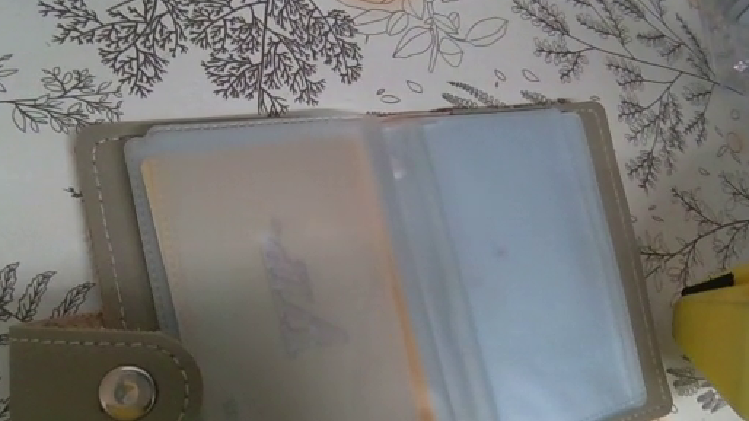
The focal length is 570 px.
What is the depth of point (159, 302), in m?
0.122
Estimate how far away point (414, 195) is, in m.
0.151
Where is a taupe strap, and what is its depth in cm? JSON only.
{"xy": [59, 366], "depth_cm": 10.2}
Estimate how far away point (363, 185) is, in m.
0.146
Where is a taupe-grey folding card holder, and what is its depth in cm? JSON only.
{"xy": [369, 315], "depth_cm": 13.9}
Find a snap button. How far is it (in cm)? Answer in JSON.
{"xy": [127, 388], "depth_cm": 10.1}
